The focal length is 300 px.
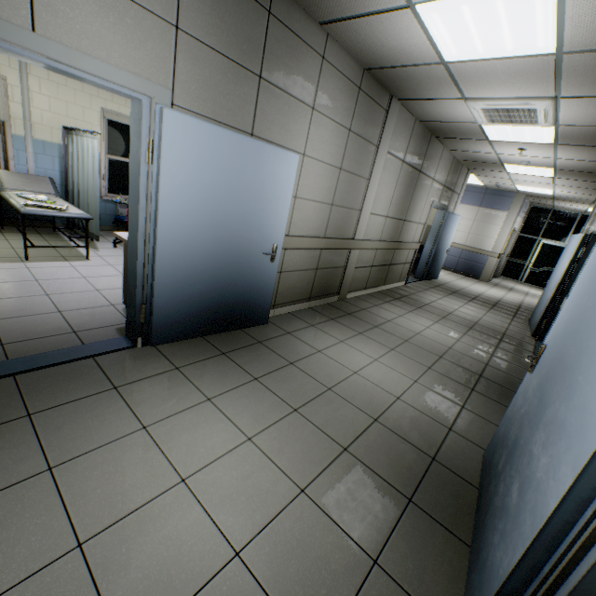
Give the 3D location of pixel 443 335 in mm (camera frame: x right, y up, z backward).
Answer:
(2401, -621, -4910)

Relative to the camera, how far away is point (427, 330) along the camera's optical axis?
16.4 feet

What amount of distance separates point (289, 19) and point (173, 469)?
3810 mm

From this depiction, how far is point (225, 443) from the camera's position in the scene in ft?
6.63

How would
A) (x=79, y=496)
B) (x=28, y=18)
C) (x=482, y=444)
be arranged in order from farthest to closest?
1. (x=482, y=444)
2. (x=28, y=18)
3. (x=79, y=496)

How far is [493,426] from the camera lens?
285 cm

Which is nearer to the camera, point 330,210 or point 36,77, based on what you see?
point 330,210

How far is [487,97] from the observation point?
378 cm

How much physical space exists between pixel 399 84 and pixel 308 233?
2.30 m

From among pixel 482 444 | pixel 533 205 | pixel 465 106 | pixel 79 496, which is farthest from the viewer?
pixel 533 205

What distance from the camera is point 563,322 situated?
1.79 m

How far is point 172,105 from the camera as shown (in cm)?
232

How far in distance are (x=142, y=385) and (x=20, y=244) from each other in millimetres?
4282

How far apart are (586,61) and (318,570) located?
14.5 feet

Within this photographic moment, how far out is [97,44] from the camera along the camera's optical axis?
6.16 feet

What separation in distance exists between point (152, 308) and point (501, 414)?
361cm

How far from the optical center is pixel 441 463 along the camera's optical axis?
2266mm

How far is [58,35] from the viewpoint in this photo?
1742 millimetres

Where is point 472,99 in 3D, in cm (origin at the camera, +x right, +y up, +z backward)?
(229, 260, -390)

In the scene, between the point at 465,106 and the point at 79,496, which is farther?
the point at 465,106

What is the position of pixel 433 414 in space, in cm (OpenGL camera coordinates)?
(128, -111, -282)

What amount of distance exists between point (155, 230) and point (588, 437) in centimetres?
283

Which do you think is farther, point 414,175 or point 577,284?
point 414,175
